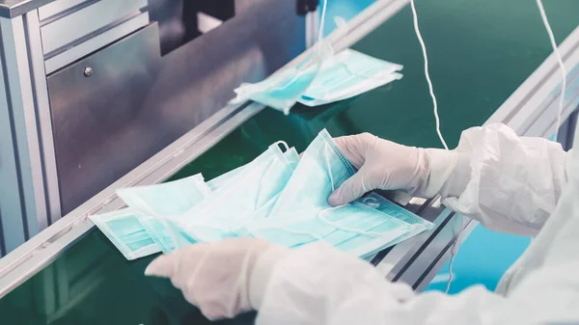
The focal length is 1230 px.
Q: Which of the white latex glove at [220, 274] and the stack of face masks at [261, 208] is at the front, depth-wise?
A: The white latex glove is in front.
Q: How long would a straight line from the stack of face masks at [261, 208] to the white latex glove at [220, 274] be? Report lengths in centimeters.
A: It comes to 19.7cm.
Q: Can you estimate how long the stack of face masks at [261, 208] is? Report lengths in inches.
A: Roughly 15.3in.
